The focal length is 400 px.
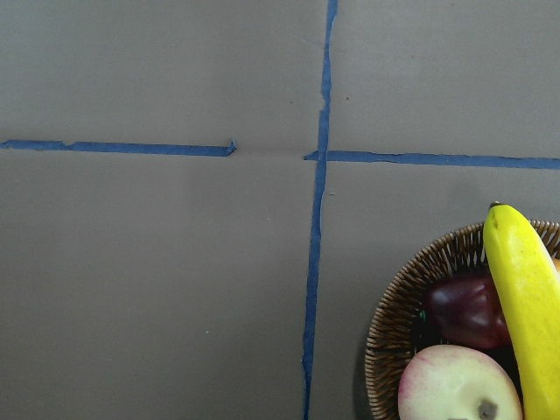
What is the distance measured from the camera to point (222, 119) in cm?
40.7

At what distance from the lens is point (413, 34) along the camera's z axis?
39.5cm

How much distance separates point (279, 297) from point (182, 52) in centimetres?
27.1

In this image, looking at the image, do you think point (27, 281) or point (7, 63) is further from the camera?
point (7, 63)

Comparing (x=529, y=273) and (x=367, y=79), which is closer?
(x=529, y=273)

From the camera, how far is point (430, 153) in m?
0.377

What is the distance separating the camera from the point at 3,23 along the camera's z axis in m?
0.455

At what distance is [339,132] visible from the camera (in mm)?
390

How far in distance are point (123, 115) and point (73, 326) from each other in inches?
8.56

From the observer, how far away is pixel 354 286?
36.9 centimetres

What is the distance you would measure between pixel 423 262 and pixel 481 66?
20.1cm

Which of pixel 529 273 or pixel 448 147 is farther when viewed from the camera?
pixel 448 147

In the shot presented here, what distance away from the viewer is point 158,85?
420mm

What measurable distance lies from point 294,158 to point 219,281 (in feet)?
0.453

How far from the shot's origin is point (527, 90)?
14.75 inches

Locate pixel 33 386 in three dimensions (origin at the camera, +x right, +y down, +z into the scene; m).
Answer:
(-0.241, 0.173, 0.392)

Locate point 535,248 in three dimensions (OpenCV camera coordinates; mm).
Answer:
(171, 27, 272)
